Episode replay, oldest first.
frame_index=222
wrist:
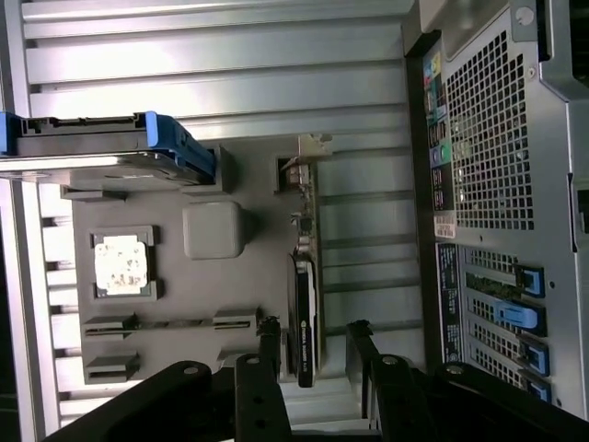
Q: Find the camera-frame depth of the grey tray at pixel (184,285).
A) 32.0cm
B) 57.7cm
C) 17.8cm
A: A) 32.0cm
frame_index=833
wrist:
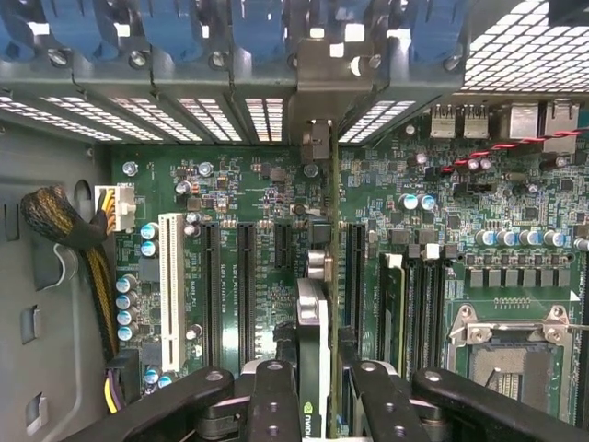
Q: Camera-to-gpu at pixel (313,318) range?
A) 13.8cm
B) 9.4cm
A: A) 13.8cm
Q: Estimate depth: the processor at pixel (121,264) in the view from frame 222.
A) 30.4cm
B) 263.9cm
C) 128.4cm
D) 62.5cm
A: A) 30.4cm
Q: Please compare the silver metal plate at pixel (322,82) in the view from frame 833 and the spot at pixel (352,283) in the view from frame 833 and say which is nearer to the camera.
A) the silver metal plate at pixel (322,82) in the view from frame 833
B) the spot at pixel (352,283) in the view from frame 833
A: A) the silver metal plate at pixel (322,82) in the view from frame 833
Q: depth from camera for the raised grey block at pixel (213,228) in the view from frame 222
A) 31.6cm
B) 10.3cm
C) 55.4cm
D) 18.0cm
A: D) 18.0cm
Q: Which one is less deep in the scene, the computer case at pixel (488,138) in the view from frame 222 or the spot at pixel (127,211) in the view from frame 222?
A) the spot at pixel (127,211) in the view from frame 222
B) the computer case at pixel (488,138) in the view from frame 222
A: B) the computer case at pixel (488,138) in the view from frame 222
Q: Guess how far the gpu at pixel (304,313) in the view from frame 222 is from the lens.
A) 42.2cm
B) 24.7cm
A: B) 24.7cm
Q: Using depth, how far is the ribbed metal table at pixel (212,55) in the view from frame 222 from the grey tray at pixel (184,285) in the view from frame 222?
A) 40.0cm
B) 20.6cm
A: B) 20.6cm
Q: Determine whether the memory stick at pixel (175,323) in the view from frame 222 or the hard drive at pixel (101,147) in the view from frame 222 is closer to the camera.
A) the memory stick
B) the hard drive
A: B) the hard drive
